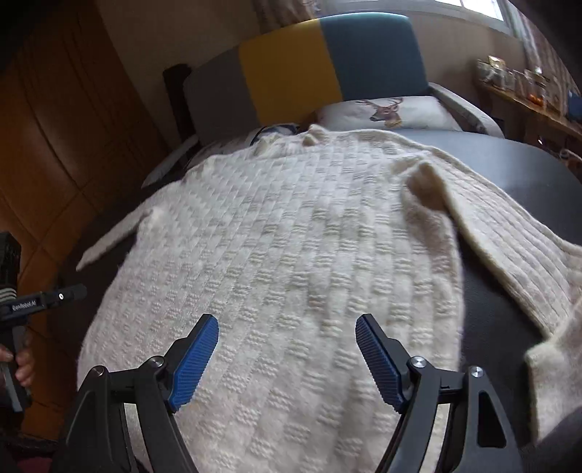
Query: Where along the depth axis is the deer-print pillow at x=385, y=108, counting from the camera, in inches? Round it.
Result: 22 in.
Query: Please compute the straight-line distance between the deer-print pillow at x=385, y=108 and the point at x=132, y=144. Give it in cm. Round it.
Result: 146 cm.
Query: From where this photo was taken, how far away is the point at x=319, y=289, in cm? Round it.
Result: 16 cm.
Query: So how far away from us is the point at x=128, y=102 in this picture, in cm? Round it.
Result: 97 cm.
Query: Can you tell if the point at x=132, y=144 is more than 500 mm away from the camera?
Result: Yep.
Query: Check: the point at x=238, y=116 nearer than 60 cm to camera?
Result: Nope.
